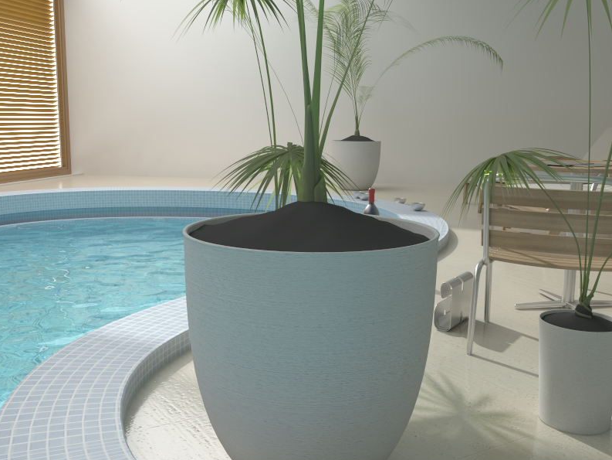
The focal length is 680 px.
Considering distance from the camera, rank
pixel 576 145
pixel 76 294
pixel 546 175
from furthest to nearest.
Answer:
pixel 576 145 → pixel 76 294 → pixel 546 175

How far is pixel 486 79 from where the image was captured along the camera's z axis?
9494 millimetres

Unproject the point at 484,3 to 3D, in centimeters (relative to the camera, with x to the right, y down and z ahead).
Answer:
(242, -307, 935)

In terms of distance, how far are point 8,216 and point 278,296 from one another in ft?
22.6

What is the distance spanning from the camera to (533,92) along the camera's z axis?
938cm

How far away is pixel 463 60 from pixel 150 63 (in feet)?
15.5

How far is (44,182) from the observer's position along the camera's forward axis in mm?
9792

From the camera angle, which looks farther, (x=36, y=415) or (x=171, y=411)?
(x=171, y=411)

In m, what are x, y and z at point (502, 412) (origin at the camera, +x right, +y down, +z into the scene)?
(0.63, 0.59, 2.22)

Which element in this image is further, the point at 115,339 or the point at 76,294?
the point at 76,294

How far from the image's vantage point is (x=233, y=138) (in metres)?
10.5

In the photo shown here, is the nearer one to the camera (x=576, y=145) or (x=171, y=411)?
(x=171, y=411)

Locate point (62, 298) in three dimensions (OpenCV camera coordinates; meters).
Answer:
(-1.61, 0.45, 4.49)

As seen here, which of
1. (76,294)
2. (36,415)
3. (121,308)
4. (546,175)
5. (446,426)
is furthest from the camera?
(76,294)

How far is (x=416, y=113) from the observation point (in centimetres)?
978

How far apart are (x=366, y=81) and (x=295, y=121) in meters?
1.20

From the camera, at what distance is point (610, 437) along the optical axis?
2.05 metres

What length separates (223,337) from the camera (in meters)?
1.58

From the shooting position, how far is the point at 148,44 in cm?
1053

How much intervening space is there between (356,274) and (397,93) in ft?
28.3

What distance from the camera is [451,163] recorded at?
32.1 feet

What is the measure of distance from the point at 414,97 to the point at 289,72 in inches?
73.6

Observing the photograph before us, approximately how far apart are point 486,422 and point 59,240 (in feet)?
17.7
